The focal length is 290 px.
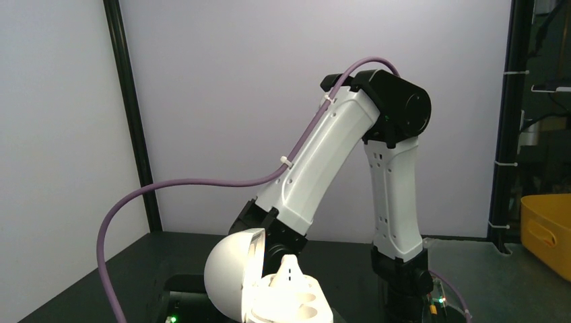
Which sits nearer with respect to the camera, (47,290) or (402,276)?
(402,276)

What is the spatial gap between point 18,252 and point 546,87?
1.18m

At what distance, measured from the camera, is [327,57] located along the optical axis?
74.4cm

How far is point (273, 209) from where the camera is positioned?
0.31 meters

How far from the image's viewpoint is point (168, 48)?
32.92 inches

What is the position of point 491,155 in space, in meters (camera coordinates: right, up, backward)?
(0.500, 0.020, -0.712)

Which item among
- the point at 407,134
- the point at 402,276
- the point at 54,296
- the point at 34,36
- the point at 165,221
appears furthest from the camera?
the point at 165,221

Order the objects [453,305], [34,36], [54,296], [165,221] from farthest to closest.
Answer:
[165,221] → [54,296] → [34,36] → [453,305]

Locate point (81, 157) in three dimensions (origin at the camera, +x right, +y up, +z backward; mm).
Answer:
(-528, 16, -742)

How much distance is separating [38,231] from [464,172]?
3.329 ft

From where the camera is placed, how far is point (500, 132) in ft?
2.23

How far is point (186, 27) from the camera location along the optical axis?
0.81m

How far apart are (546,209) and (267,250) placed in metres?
0.76

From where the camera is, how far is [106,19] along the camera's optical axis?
2.674 ft

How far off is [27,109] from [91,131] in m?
0.15

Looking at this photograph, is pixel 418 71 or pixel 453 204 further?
pixel 453 204

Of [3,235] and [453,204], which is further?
[453,204]

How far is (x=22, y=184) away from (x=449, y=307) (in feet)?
2.94

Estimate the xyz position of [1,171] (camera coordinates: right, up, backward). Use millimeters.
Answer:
(-571, -15, -578)

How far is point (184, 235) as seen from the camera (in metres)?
0.92

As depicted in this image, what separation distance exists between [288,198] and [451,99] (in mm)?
583

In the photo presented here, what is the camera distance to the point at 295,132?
2.660 ft

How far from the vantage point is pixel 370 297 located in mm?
586
